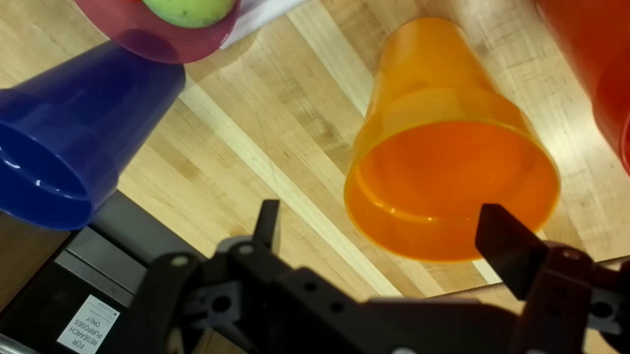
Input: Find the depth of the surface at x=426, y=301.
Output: 95 millimetres.
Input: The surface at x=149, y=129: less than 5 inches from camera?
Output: no
